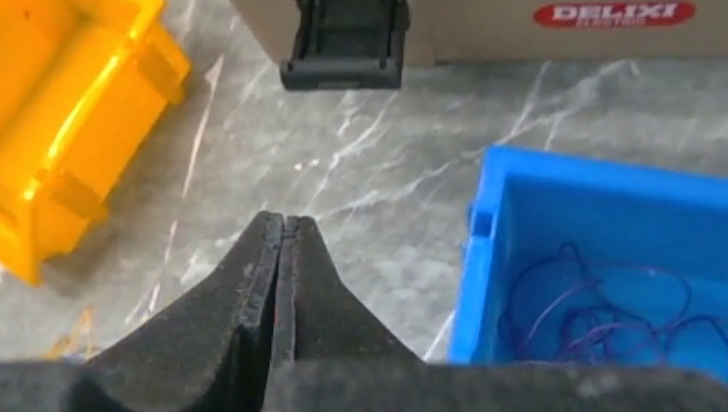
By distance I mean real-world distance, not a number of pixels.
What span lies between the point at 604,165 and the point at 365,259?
0.535ft

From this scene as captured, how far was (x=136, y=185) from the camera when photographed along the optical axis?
50.0 centimetres

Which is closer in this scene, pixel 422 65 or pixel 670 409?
pixel 670 409

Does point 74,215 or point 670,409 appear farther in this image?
point 74,215

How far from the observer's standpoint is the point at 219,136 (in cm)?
50.1

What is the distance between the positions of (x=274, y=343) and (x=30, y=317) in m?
0.45

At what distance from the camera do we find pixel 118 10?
48.1 centimetres

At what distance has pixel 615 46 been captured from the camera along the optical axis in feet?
1.48

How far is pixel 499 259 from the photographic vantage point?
1.203 feet

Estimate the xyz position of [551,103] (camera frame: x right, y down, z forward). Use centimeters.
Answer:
(11.0, -6.1, 47.4)

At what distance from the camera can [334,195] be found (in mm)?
477

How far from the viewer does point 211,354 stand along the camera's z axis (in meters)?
0.08

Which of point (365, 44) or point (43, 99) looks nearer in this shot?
point (365, 44)

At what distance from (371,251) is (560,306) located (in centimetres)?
10.7

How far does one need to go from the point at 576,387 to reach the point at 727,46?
0.46 metres

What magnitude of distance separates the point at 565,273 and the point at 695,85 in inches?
5.39

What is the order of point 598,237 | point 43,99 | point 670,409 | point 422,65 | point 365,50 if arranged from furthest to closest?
point 43,99 > point 422,65 > point 598,237 > point 365,50 > point 670,409

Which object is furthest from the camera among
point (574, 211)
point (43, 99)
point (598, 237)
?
point (43, 99)

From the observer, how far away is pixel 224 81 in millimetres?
513

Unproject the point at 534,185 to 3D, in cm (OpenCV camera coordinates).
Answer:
(7.4, -0.9, 35.3)

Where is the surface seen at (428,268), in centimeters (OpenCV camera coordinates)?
(3.5, 3.4, 45.5)

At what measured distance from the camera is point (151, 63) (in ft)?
1.51

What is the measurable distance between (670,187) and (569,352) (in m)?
0.12
